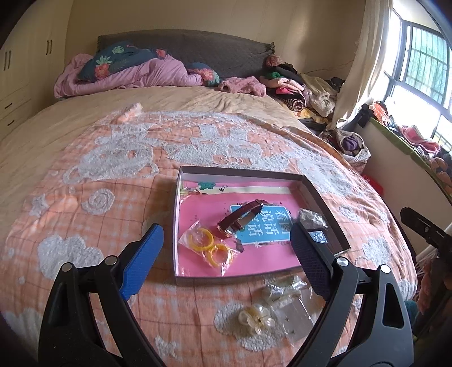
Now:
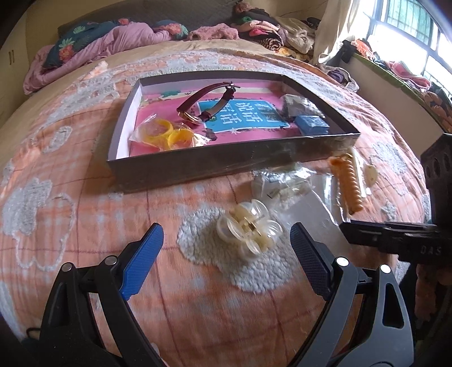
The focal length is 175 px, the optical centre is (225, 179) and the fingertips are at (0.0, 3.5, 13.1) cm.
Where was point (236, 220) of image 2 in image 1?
[250, 315]
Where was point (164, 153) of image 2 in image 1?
[211, 277]
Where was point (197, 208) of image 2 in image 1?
[227, 303]
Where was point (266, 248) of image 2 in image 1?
[264, 328]
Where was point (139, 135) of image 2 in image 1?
[186, 240]
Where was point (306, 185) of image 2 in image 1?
[298, 292]
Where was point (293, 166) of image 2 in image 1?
[292, 280]
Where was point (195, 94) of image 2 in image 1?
[233, 213]
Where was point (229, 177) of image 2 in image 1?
[249, 283]
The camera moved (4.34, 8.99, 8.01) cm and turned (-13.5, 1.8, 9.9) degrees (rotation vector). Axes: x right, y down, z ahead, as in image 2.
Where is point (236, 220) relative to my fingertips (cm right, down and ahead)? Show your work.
Same point in image 1: (250, 315)
Lens distortion: too large to triangulate
Depth ≈ 12.1 cm
Right of the camera = (x - centre x) · depth / focal length = (236 - 225) · 12.1 / 175 = 0.8 cm
Down from the camera = (y - centre y) · depth / focal length = (220 - 179) · 12.1 / 175 = 2.8 cm
Offset = (right, down, depth) - fingertips = (0.8, 2.8, 12.1) - (0.0, 3.5, 13.1) = (0.8, -0.7, -1.0) cm
Between the fingers? yes
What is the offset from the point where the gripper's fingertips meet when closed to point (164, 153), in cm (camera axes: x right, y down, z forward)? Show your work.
Same point in image 1: (211, 277)
Lens distortion: too large to triangulate
Depth ≈ 12.3 cm
Right of the camera ≈ -4.5 cm
Down from the camera ≈ -2.0 cm
Offset = (right, down, depth) - fingertips = (-4.5, -2.0, 12.3) - (0.0, 3.5, 13.1) = (-4.5, -5.5, -0.8) cm
Between the fingers? no
